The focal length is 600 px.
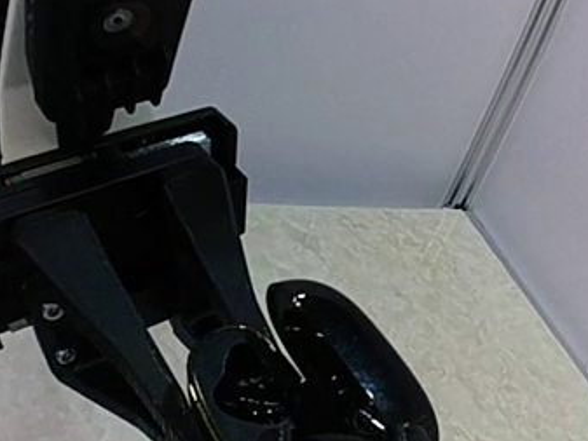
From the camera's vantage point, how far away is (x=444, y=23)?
29.28 inches

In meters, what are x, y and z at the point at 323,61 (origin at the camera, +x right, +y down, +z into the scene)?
(0.037, -0.200, 0.731)

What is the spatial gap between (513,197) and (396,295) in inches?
10.57

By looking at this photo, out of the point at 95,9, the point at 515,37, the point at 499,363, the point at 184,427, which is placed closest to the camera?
the point at 95,9

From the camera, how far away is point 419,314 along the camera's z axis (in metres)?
0.699

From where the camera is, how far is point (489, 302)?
0.753 metres

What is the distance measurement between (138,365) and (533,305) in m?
0.731

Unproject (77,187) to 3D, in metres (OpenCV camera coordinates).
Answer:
(-0.061, -0.008, 0.160)

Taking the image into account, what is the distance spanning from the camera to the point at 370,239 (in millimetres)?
796

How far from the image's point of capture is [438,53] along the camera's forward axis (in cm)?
77.5

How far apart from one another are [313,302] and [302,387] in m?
0.019

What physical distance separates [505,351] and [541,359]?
53 millimetres

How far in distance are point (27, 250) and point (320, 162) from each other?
707 mm

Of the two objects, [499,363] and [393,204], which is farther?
[393,204]

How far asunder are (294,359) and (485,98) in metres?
0.811

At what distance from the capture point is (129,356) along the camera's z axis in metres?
0.137

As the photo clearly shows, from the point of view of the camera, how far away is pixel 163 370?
0.138 m

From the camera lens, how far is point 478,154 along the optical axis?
0.901 m

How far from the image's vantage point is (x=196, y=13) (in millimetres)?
642

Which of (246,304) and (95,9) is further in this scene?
(246,304)

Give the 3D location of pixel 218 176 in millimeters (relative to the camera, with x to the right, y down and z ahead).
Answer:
(-22, -13, 173)

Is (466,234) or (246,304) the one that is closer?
(246,304)

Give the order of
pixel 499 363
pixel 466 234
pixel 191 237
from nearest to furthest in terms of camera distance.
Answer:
pixel 191 237 < pixel 499 363 < pixel 466 234
